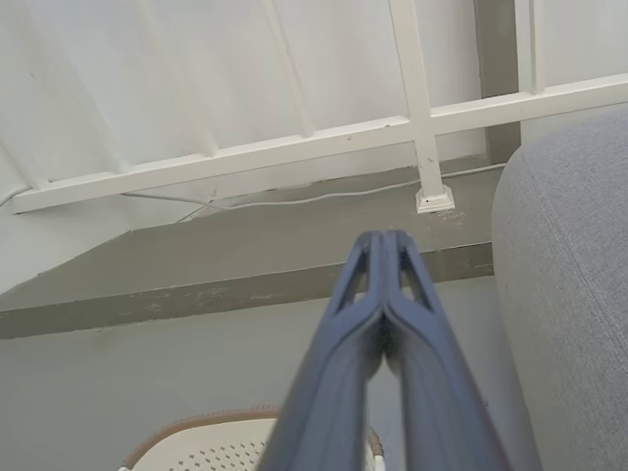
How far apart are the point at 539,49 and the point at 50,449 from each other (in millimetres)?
989

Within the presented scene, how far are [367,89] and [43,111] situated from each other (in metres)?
0.667

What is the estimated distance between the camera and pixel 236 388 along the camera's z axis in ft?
2.395

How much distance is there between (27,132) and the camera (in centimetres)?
94.0

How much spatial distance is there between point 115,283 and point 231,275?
26.2cm

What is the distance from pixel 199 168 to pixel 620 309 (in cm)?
75.0

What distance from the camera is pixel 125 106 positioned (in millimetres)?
1045

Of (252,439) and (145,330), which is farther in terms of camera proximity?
(145,330)

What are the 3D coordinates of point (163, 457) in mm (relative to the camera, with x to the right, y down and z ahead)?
(-161, 241, 521)

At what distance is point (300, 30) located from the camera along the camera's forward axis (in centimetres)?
92.5

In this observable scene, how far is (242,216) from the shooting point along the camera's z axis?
1.030 metres

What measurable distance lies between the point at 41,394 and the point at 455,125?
0.868 m

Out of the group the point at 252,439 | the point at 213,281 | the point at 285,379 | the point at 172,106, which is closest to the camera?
the point at 252,439

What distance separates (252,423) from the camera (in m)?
0.510

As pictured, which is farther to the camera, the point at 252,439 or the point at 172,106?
the point at 172,106

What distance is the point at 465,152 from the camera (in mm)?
1013

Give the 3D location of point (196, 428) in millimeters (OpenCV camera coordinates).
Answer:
(-126, 211, 522)

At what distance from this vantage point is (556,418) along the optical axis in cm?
30.2

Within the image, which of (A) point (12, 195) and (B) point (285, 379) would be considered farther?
(A) point (12, 195)

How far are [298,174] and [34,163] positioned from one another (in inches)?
21.23

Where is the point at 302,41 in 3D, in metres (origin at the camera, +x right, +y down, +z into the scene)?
(-0.023, -0.410, 0.935)

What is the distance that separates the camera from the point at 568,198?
1.154ft

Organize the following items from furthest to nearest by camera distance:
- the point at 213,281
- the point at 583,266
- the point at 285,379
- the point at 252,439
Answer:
1. the point at 213,281
2. the point at 285,379
3. the point at 252,439
4. the point at 583,266
